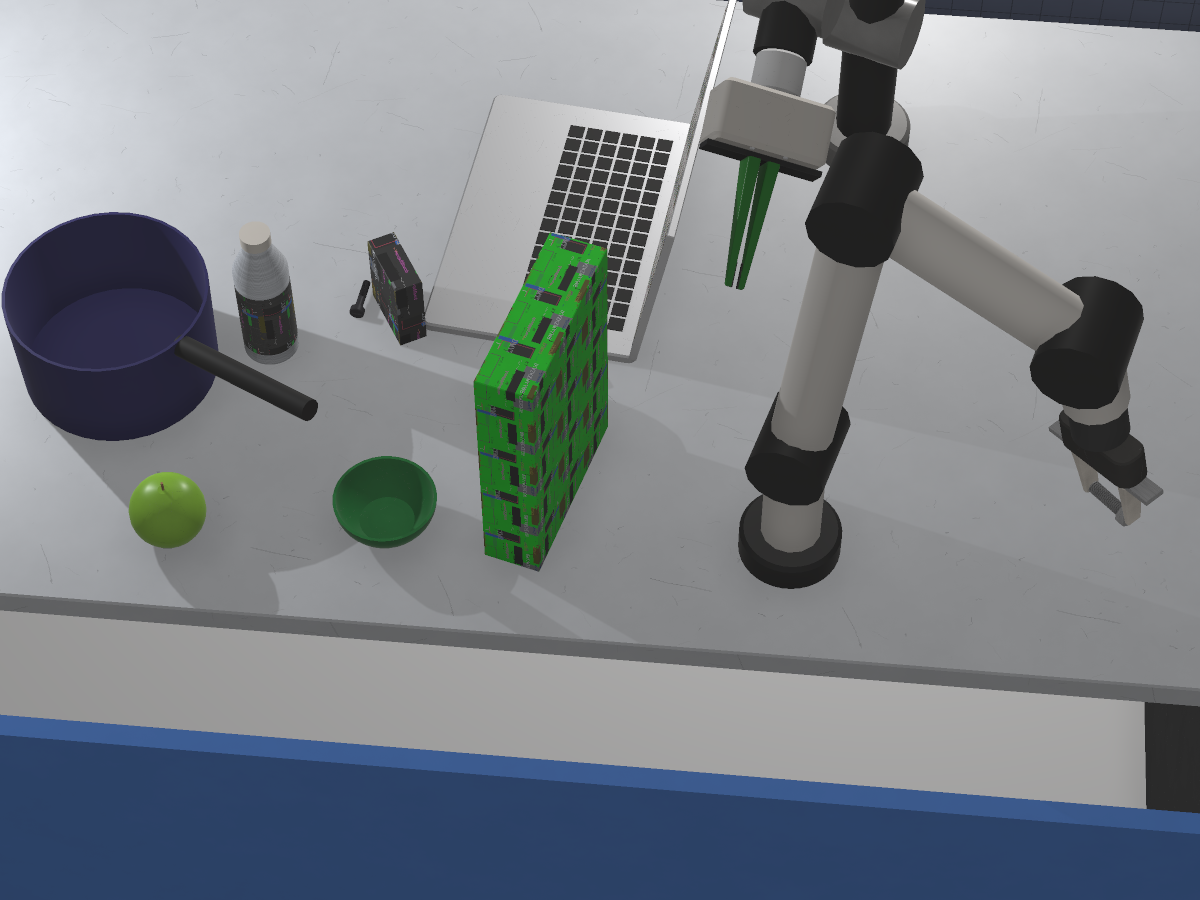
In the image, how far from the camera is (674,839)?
98.57 inches

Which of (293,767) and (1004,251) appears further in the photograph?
(293,767)

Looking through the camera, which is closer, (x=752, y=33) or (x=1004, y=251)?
(x=1004, y=251)

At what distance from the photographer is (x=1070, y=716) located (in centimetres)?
332.3

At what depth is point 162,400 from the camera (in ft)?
9.075

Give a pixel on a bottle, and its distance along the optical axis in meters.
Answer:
(264,297), 2.765 meters

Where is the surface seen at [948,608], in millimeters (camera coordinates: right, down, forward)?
(327, 149, 2674)

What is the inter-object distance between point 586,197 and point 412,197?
18.3 cm

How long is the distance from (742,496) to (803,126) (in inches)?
14.15

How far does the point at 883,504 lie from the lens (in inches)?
108.07

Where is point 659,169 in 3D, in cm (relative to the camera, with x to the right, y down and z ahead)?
(6.2, -29.4, 298.4)

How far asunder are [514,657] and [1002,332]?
0.802 m

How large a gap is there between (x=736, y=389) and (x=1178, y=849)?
0.668 metres

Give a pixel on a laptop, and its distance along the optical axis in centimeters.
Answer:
[572, 195], 296.3 centimeters

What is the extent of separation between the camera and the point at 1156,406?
2.813m

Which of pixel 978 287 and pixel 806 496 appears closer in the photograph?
pixel 978 287

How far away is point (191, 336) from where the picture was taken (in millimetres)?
2738

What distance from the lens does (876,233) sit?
2254 mm

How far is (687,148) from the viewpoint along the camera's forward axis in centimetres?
281.6
